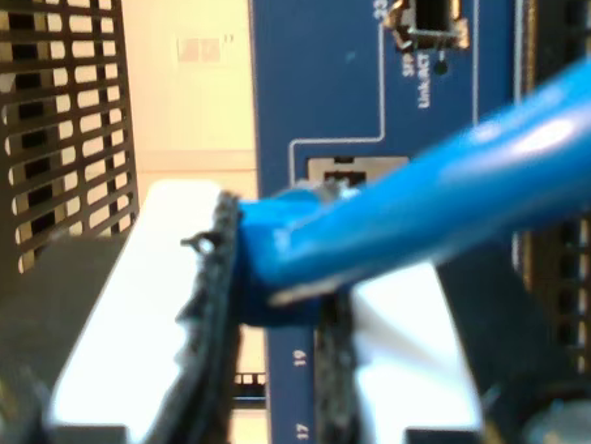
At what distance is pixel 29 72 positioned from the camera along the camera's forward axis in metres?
0.385

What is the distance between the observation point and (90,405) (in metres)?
0.068

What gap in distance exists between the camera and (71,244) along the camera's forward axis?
9.4 cm

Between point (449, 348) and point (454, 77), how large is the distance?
0.217ft

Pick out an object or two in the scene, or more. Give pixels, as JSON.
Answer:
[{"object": "cable", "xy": [449, 191]}]

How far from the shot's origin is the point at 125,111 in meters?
0.528

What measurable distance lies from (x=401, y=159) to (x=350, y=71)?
0.057ft

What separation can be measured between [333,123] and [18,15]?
289 millimetres

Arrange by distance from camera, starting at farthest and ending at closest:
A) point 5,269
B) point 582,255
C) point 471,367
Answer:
point 5,269, point 582,255, point 471,367

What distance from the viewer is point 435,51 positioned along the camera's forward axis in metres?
0.130

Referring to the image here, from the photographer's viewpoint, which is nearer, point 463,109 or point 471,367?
point 471,367

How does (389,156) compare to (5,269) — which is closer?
(389,156)

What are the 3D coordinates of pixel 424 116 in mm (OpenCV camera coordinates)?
(22, -18, 133)

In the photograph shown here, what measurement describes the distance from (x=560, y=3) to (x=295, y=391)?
0.080 m

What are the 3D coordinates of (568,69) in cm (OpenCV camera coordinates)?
(4.1, -2.3, 12.1)

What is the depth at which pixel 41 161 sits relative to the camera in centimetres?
39.9

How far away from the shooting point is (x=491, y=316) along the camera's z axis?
3.20 inches

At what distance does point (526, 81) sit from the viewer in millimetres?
123
